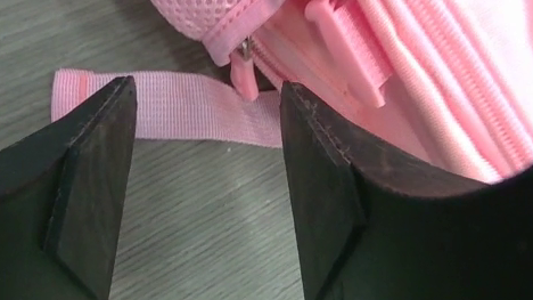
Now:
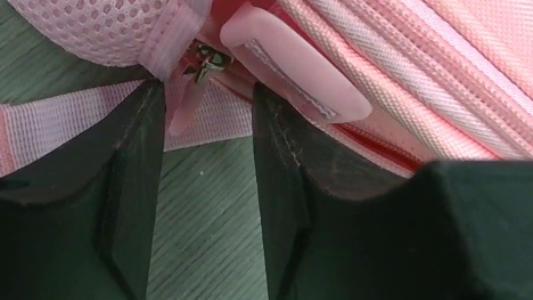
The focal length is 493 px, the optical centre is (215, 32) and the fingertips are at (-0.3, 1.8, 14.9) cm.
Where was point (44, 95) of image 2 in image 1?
[118, 51]
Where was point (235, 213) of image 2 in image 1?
[249, 190]
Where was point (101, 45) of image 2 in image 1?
[186, 8]
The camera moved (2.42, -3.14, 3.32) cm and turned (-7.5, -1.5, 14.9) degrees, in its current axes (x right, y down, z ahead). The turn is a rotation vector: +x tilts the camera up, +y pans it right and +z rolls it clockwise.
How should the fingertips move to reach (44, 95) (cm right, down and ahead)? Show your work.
In image 1: (118, 51)
Lens distortion: small
Corrected for the turn = (118, 51) rotated by (7.5, 1.5, -14.9) degrees = (131, 10)
Disparity in x = 131 - 44 = 87 px
Pixels from centre = 131 - 215 = -84 px
Depth = (focal length * move right - pixels from centre * move ahead) / disparity = (493 * 2.42 - (-84) * 3.32) / 87 = (1193.06 - (-278.88)) / 87 = 1471.94 / 87 = 16.9 cm
Right of the camera = (x - centre x) * depth / focal length = (44 - 215) * 16.9 / 493 = -5.9 cm
Down from the camera = (y - centre y) * depth / focal length = (95 - 32) * 16.9 / 493 = 2.2 cm
Offset = (right, down, depth) - fingertips = (-5.9, 2.2, 16.9) - (-0.3, 1.8, 14.9) = (-5.6, 0.4, 2.0) cm
Between the fingers? no
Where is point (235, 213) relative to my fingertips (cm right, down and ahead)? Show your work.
In image 1: (249, 190)
Lens distortion: small
Corrected for the turn = (249, 190) rotated by (7.5, 1.5, -14.9) degrees = (291, 107)
Disparity in y = 107 - 213 = -106 px
Pixels from centre = 107 - 32 = 75 px
Depth = (focal length * move down - pixels from centre * move ahead) / disparity = (493 * (-3.14) - 75 * 3.32) / (-106) = (-1548.02 - 249) / (-106) = -1797.02 / (-106) = 17.0 cm
Right of the camera = (x - centre x) * depth / focal length = (235 - 215) * 17.0 / 493 = 0.7 cm
Down from the camera = (y - centre y) * depth / focal length = (213 - 32) * 17.0 / 493 = 6.2 cm
Offset = (right, down, depth) - fingertips = (0.7, 6.2, 17.0) - (-0.3, 1.8, 14.9) = (1.0, 4.4, 2.1) cm
Between the fingers? no
